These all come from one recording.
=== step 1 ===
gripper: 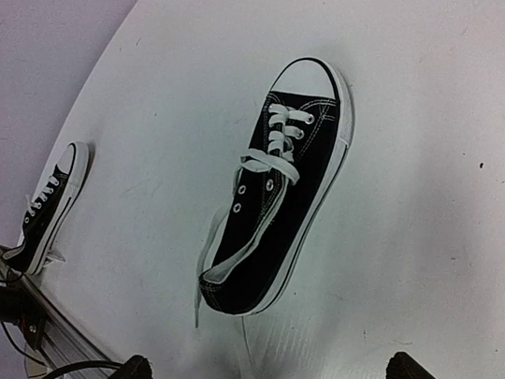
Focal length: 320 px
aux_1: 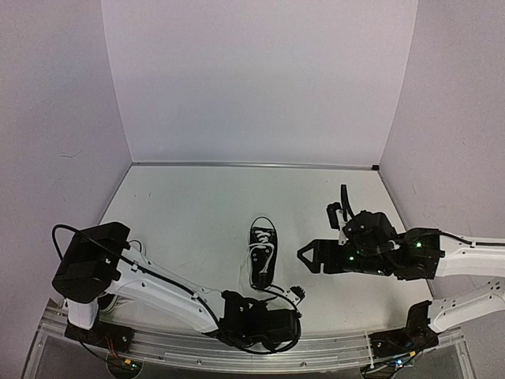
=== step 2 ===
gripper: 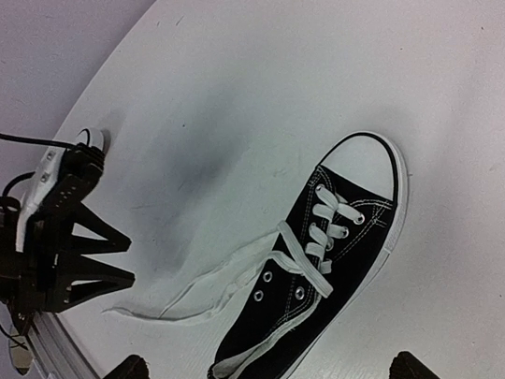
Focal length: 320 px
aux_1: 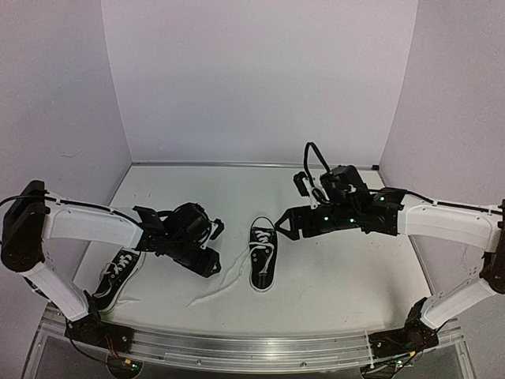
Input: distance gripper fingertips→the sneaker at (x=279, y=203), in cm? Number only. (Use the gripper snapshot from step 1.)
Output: 16.3
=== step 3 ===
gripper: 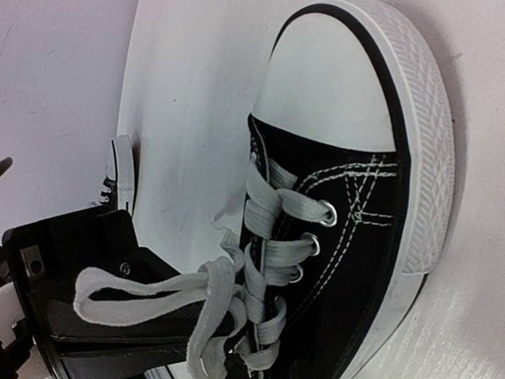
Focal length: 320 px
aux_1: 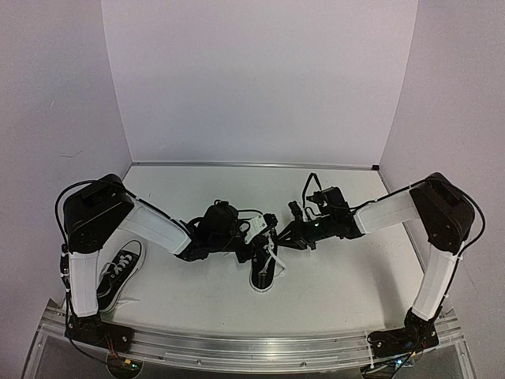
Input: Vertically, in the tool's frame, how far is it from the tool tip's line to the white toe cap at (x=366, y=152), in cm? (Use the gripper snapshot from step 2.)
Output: up: 1.7
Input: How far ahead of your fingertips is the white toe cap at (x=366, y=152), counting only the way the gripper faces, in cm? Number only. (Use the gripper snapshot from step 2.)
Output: 18.6
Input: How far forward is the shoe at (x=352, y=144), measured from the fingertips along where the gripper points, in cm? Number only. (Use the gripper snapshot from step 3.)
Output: 3.0
